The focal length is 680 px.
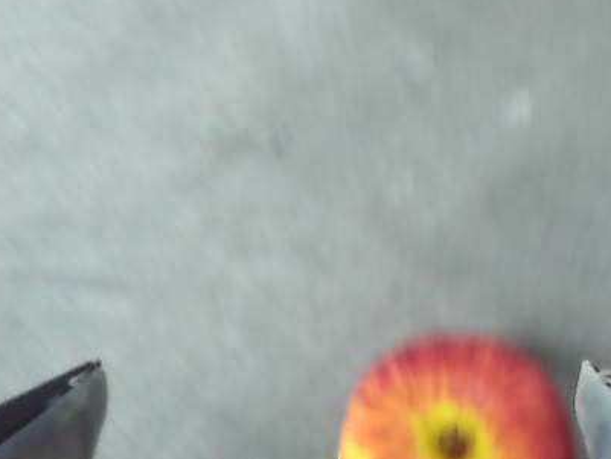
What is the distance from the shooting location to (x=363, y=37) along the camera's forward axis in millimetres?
374

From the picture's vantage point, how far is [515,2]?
352 millimetres

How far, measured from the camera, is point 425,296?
10.89 inches

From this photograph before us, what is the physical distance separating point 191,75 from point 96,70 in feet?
0.23

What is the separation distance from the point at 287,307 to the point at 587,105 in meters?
0.16

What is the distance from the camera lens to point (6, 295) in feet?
1.16

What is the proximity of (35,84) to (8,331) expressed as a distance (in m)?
0.18

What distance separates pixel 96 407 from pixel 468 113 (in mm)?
245

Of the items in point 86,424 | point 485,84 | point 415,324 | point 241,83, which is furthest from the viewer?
point 241,83

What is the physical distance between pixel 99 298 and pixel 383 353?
14.4cm

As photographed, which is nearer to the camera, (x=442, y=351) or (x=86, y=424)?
(x=86, y=424)

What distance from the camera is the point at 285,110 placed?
36.3 cm

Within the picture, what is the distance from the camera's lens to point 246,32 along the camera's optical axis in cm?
40.8

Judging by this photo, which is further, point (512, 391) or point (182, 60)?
point (182, 60)

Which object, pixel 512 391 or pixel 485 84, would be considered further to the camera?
pixel 485 84

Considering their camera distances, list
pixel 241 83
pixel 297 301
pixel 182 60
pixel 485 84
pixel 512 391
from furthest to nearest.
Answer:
pixel 182 60 > pixel 241 83 > pixel 485 84 > pixel 297 301 > pixel 512 391

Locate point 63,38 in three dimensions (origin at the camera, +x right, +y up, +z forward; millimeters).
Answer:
(-156, 123, 464)

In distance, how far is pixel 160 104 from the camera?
1.302 feet

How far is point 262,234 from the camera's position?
323 millimetres

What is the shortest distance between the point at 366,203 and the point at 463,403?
0.14 meters

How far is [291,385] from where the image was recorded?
10.86 inches

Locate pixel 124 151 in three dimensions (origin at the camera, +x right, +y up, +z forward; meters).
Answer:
(-0.098, 0.042, 0.384)

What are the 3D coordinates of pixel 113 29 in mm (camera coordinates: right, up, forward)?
(-121, 127, 452)
